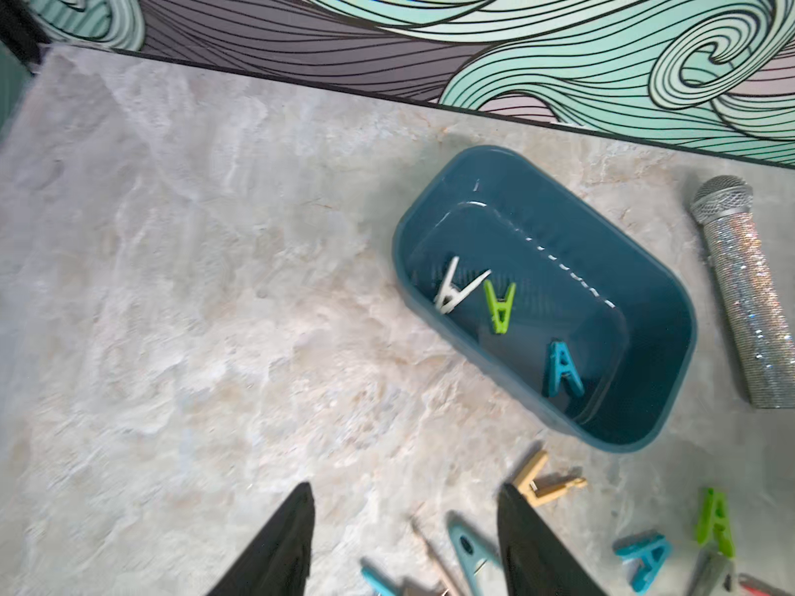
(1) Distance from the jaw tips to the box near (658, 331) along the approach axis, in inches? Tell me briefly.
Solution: Approximately 7.6 inches.
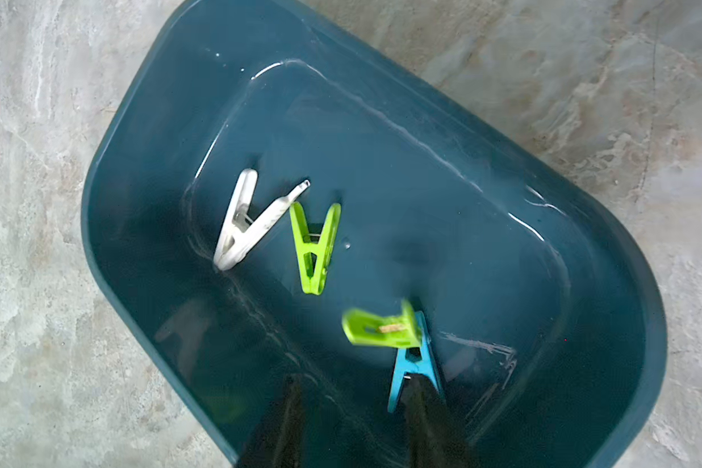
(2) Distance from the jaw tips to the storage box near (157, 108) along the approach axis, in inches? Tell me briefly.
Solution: Approximately 6.1 inches.
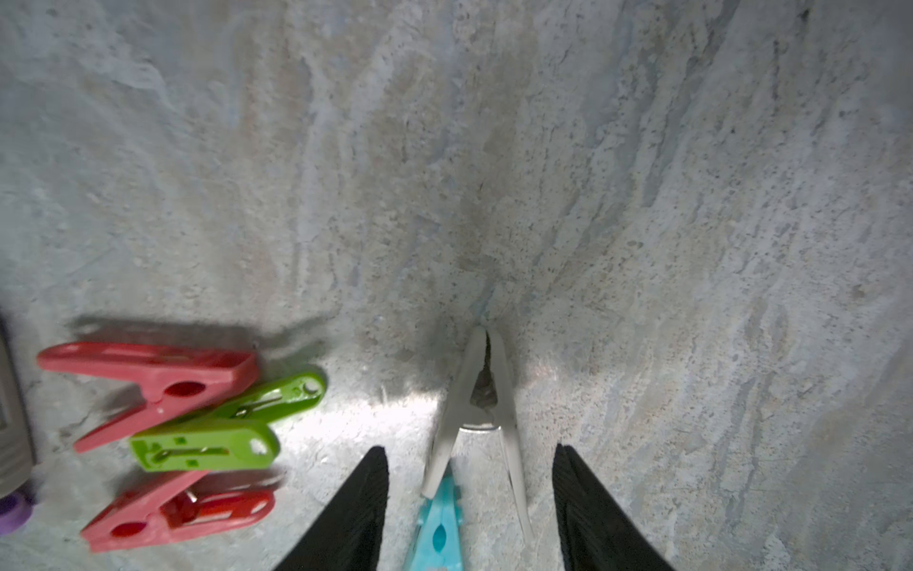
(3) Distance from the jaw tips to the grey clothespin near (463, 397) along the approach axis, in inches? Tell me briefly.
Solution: Approximately 0.9 inches.
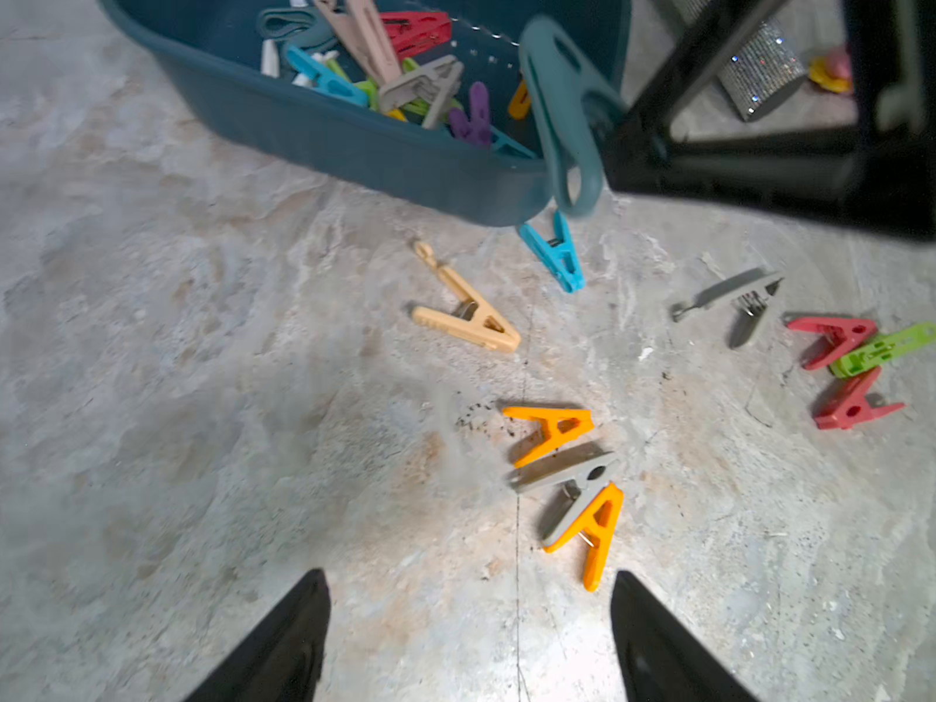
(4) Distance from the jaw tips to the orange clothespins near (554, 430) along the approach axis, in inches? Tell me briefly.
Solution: Approximately 4.0 inches.
